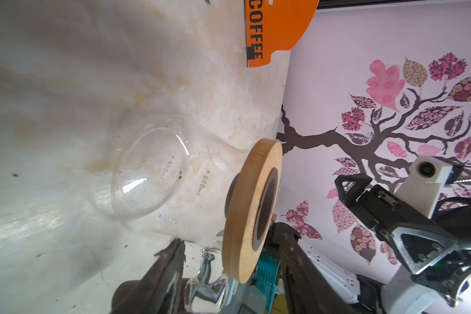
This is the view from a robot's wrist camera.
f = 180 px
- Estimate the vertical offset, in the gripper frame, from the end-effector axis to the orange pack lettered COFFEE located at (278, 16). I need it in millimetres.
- 136 millimetres up
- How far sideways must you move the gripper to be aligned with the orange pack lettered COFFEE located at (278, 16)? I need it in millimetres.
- 81 millimetres right
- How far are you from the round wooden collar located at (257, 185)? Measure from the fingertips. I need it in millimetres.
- Around 35 millimetres
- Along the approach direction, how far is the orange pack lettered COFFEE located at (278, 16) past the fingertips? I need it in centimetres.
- Around 28.0 centimetres
